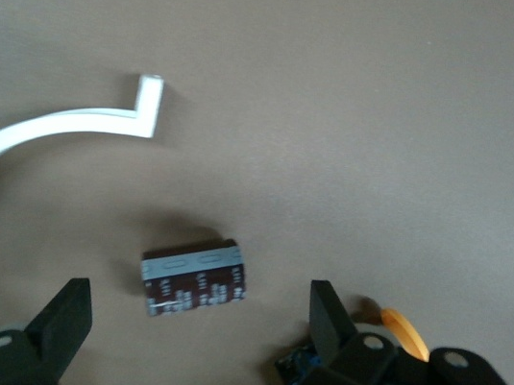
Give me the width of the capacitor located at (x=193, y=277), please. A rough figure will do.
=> 3 cm.
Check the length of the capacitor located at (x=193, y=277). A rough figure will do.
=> 5 cm.
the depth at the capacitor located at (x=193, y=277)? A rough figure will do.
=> 17 cm.
